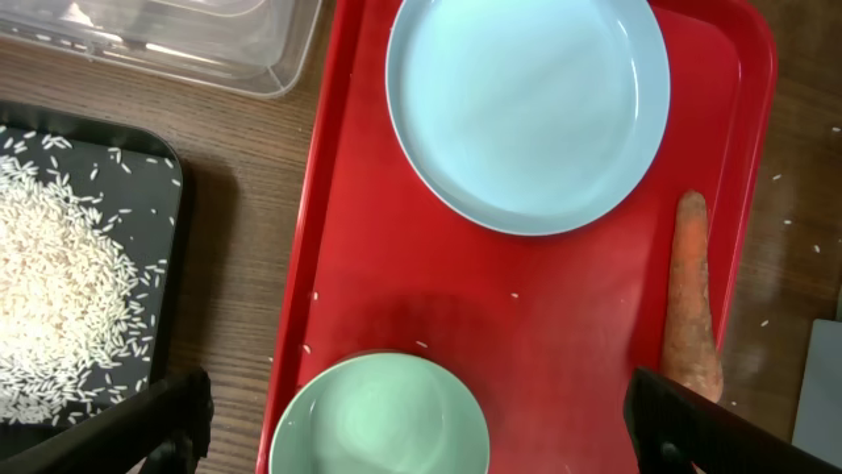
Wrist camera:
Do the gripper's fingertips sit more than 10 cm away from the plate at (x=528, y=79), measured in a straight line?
Yes
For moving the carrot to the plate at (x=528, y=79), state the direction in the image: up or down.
Up
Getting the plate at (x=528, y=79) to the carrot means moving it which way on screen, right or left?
Right
